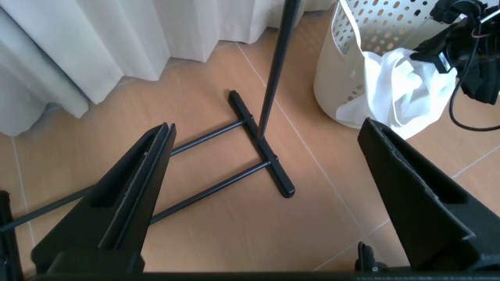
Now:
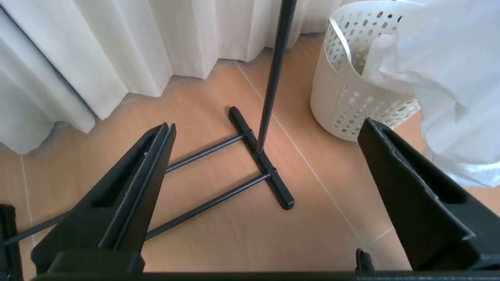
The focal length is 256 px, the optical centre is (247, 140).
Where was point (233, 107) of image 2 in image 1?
[233, 91]
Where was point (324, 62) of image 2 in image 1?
[330, 43]
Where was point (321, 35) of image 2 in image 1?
[327, 14]
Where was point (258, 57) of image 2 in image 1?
[260, 38]
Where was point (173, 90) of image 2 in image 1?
[171, 72]
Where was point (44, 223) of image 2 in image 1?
[40, 210]
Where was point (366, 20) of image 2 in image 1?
out of view
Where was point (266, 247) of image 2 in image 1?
[265, 235]
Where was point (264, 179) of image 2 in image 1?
[264, 167]
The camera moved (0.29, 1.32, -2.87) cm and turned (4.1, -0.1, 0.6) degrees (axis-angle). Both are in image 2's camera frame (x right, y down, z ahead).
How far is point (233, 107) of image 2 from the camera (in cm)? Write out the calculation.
Match in image 1: (233, 91)
Lens distortion: small
Without the rotation = (233, 91) rotated by (-4.1, 0.1, -0.6) degrees = (233, 110)
Parallax in y = 110 − 107 = 3 px, too small to triangulate
Depth ≈ 92.6 cm
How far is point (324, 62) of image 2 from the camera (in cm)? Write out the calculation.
Match in image 1: (330, 43)
Lens distortion: small
Without the rotation = (330, 43) rotated by (-4.1, 0.1, -0.6) degrees = (328, 63)
Parallax in x = 328 − 324 = 4 px, too small to triangulate
Depth ≈ 72.5 cm
